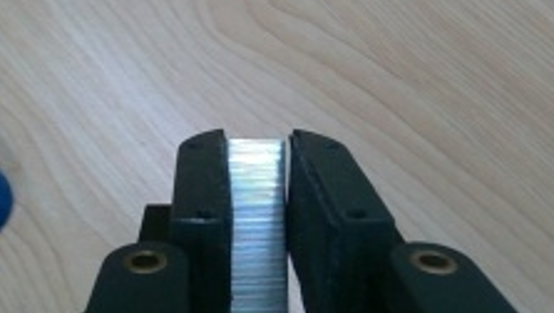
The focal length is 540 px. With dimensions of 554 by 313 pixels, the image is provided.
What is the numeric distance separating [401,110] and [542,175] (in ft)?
0.167

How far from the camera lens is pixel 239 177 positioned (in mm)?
103

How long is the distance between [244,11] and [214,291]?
15.6 cm

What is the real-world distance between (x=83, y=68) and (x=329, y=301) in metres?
0.153

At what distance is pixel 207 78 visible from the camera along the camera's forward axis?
0.656 ft

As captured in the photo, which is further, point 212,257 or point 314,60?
point 314,60

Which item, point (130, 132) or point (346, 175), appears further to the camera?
point (130, 132)

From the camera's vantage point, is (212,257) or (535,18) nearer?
(212,257)

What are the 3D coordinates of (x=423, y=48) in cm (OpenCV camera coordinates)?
(5.5, -4.1, 21.3)

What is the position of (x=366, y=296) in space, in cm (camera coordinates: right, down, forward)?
(1.2, 2.0, 7.9)

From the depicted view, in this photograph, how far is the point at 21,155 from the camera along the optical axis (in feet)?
0.592

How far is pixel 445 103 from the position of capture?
20.4cm

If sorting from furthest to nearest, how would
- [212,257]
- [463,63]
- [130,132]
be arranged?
[463,63], [130,132], [212,257]

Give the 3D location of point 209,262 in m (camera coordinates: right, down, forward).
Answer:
(-0.010, 0.015, 0.077)

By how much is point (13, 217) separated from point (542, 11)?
0.214 m

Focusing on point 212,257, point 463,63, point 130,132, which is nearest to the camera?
point 212,257

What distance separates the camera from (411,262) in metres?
0.073

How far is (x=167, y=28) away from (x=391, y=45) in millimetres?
87

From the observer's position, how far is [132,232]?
0.568 feet

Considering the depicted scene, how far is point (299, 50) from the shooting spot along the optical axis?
0.682 feet

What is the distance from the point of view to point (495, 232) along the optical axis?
0.184 metres

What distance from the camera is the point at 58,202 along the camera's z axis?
0.175m

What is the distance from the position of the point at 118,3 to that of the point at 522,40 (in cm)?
15.9
